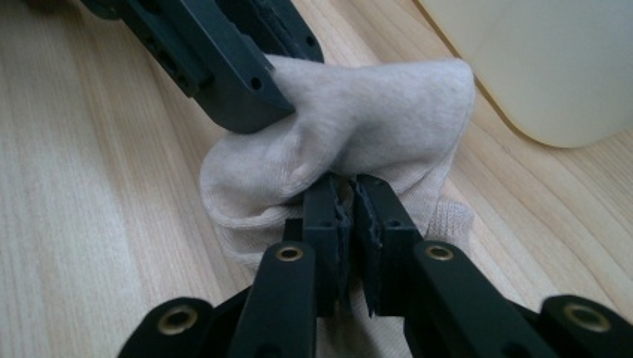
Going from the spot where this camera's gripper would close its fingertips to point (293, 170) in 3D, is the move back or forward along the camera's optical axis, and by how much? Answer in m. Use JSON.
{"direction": "back", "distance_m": 0.035}

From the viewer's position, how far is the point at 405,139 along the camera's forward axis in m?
0.083

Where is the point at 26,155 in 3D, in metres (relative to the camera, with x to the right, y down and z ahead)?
(-0.108, -0.009, 0.120)

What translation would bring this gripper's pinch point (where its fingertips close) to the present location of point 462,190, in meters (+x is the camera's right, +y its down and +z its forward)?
(0.050, -0.002, 0.019)

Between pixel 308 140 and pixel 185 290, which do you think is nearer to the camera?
pixel 308 140

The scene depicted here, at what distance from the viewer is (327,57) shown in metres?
0.155

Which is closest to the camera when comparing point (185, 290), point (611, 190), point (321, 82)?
point (321, 82)

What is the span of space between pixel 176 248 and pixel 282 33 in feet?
0.255

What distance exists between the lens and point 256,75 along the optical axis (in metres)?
0.077

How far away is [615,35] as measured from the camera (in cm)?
9.7

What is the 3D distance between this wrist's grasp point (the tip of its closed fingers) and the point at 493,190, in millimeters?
67

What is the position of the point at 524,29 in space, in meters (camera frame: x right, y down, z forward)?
(0.079, -0.057, 0.121)

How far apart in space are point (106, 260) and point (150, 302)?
0.069 feet

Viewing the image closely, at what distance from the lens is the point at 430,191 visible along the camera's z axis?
9.7 centimetres

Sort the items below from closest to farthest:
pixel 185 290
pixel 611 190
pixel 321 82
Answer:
pixel 321 82 → pixel 185 290 → pixel 611 190

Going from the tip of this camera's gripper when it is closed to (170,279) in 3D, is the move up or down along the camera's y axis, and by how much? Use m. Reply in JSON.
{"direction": "down", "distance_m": 0.027}

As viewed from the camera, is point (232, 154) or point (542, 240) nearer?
point (232, 154)

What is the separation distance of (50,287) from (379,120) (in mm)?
114

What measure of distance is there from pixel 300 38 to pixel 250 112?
3.0 cm

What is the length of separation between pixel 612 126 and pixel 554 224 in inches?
1.71

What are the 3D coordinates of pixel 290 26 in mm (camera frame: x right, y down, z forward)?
(-7, -41, 87)

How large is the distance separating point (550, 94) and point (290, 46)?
103 mm

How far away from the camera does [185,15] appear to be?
0.069 metres

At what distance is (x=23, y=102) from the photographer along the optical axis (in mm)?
129

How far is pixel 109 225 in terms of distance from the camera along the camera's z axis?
112 millimetres

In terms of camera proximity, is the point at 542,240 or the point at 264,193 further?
the point at 542,240

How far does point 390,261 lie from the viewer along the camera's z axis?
69 millimetres
